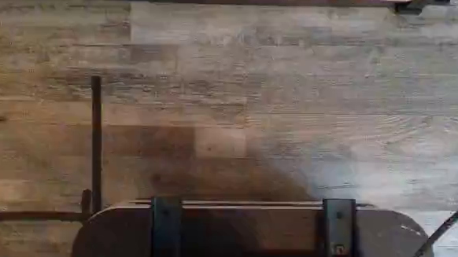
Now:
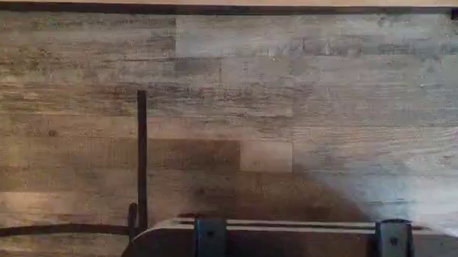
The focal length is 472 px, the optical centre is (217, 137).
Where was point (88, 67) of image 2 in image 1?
[40, 51]
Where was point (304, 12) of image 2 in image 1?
[258, 3]
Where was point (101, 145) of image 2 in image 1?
[53, 131]
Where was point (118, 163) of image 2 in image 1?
[71, 150]
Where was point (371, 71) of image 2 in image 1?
[321, 61]
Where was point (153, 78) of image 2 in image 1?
[107, 64]
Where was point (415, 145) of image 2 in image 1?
[360, 131]
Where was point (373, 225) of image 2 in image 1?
[321, 202]
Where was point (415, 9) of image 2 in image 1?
[362, 3]
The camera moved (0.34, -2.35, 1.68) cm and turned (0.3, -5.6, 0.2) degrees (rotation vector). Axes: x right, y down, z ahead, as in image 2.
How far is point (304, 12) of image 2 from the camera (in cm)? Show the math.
In image 1: (258, 3)
Lens distortion: small
Corrected for the turn = (258, 3) rotated by (-0.3, 5.6, -0.2) degrees = (304, 4)
Parallax in y = 4 - 12 = -8 px, too small to triangulate
Depth by eye ~ 96.2 cm
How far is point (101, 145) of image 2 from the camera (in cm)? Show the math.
In image 1: (53, 131)
Lens distortion: small
Corrected for the turn = (53, 131) rotated by (-0.3, 5.6, -0.2) degrees = (103, 134)
Parallax in y = 134 - 145 = -11 px
Pixels from centre = 134 - 137 = -3 px
Depth = (focal length * move down - pixels from centre * move ahead) / parallax = (472 * (-2.35) - (-3) * 1.68) / (-11) = (-1109.2 - (-5.04)) / (-11) = -1104.16 / (-11) = 100.4 cm
